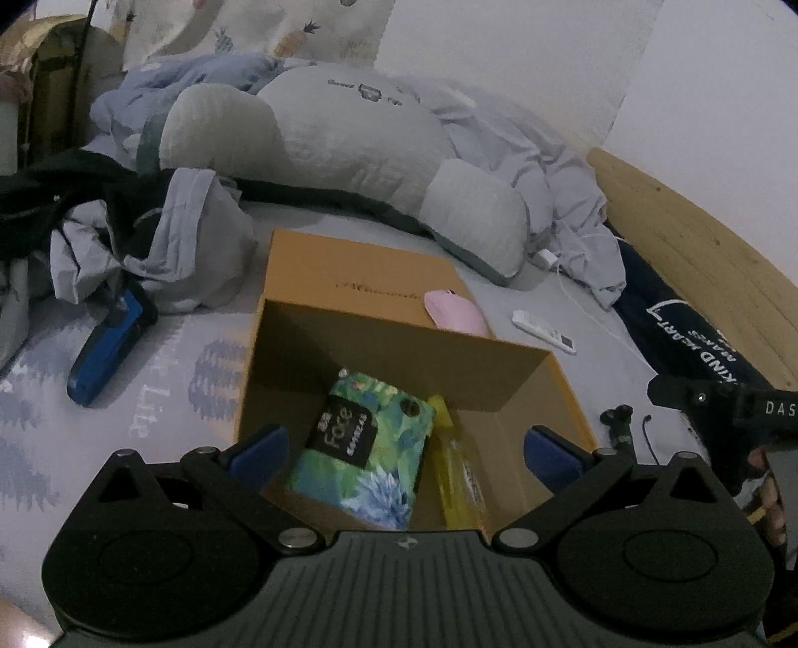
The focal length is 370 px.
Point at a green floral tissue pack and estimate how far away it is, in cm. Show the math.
Location: (364, 444)
Opposite edges: (315, 426), (418, 472)
Size in pixels = sqrt((418 - 315)^2 + (472 - 426)^2) = 113 px
Actual size ≈ 8.8 cm
Distance from the camera = focal length * actual size / size in pixels = 370 * 8.8 / 113 = 28.8 cm
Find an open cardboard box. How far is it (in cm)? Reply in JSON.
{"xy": [504, 379], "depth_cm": 38.8}
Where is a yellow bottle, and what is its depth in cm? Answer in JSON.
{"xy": [457, 479], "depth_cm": 31.5}
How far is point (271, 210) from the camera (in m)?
0.626
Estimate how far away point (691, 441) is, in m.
0.547
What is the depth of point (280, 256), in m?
0.447
